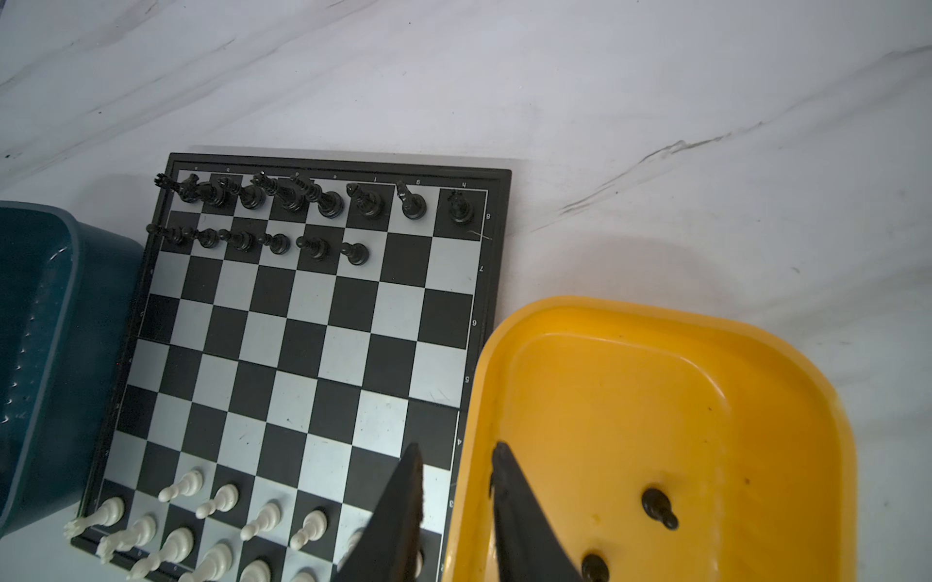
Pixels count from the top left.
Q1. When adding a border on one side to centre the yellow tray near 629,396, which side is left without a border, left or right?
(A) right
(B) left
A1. B

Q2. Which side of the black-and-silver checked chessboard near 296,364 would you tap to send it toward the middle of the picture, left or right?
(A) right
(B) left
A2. B

